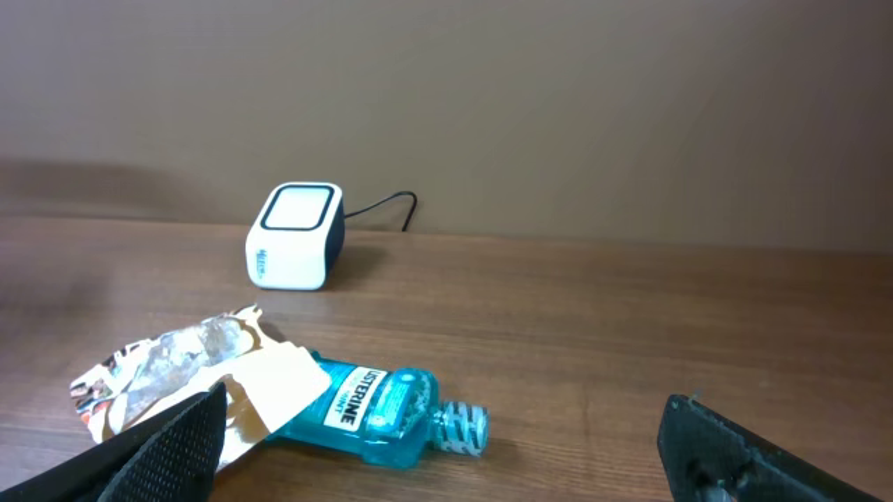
Would the lens need a longer focus distance for the white barcode scanner at (296, 236) than for the blue bottle at (380, 417)?
A) no
B) yes
B
With y measured upward from the image's bottom edge, which of the blue bottle at (380, 417) or the white barcode scanner at (296, 236) comes first when sorting by y descending?
A) the white barcode scanner
B) the blue bottle
A
If the blue bottle at (380, 417) and the white barcode scanner at (296, 236) were slid sideways until both sat on one line of sight from the camera, which would be hidden behind the other, the blue bottle at (380, 417) or the white barcode scanner at (296, 236)?
A) the blue bottle
B) the white barcode scanner
B
